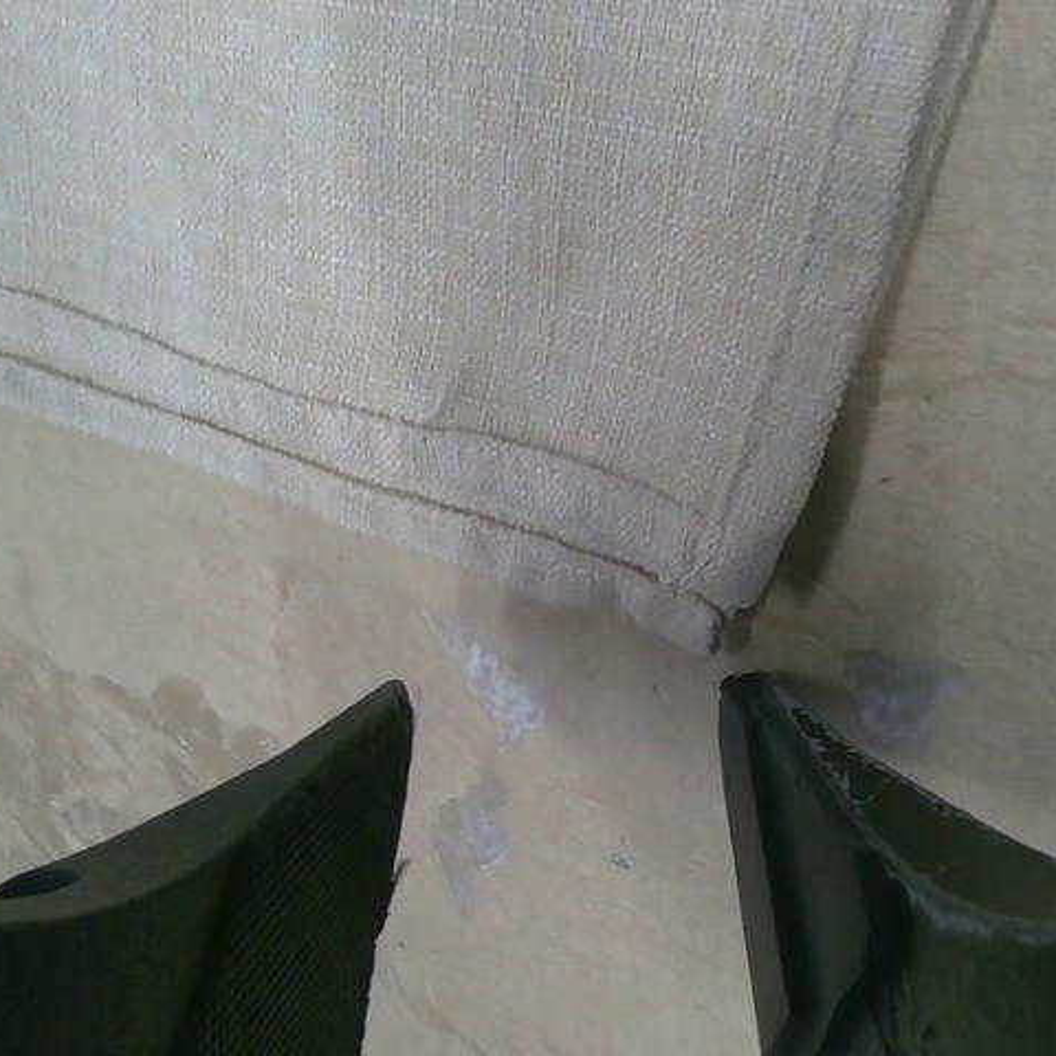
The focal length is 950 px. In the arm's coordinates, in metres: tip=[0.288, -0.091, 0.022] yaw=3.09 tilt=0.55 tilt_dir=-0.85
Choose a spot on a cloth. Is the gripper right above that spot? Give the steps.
Cloth: at (441, 262)
Where the gripper would land: (614, 658)
Gap right in the picture ≈ -0.027 m
Gap up in the picture ≈ 0.063 m
Picture right, in the arm's axes = (cos(yaw), sin(yaw)) = (cos(3.09), sin(3.09)) = (-0.999, 0.052)
Picture up, in the arm's axes = (-sin(yaw), cos(yaw)) = (-0.052, -0.999)
Move = gap right * picture right + gap up * picture up = -0.027 * (-0.999, 0.052) + 0.063 * (-0.052, -0.999) = (0.024, -0.064) m
New position = tip + move = (0.288, -0.091) + (0.024, -0.064) = (0.312, -0.155) m
Distance to move = sqrt(0.024^2 + (-0.064)^2) = 0.068 m
Lined up (within 0.02 m)? 0.068 >= 0.02, so no
